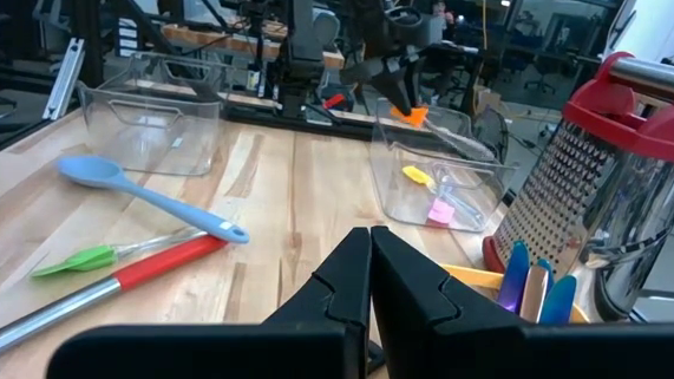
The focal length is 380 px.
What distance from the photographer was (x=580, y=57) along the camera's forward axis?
331.1cm

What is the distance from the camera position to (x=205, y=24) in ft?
5.62

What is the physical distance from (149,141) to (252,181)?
5.51 inches

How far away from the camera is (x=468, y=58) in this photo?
130.99 inches

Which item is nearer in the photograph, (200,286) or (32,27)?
(200,286)

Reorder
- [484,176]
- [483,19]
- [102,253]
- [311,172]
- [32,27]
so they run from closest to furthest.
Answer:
[102,253] → [484,176] → [311,172] → [32,27] → [483,19]

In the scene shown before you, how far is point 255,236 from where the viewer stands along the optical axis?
0.43 metres

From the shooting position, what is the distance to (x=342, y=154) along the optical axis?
689 millimetres

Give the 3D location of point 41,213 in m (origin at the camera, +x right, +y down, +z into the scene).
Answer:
(-0.305, 0.024, 0.398)

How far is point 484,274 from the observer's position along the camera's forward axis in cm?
30.4

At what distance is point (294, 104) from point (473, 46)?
3.04m

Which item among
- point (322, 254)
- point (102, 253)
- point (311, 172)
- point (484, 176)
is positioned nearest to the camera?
point (102, 253)

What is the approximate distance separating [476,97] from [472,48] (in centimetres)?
43.3

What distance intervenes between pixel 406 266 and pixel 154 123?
47.9cm

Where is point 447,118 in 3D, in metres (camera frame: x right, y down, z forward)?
(0.218, -0.139, 0.750)

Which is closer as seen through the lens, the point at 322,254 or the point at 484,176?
the point at 322,254

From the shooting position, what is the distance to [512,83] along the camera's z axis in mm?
3466

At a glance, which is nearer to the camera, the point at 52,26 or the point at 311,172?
the point at 311,172

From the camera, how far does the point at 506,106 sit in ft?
11.62

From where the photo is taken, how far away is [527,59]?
11.030 ft

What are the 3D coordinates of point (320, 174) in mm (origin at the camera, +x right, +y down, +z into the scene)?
(-25, -24, 599)

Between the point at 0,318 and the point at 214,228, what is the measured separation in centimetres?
16.9

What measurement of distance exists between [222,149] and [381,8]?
0.32 metres
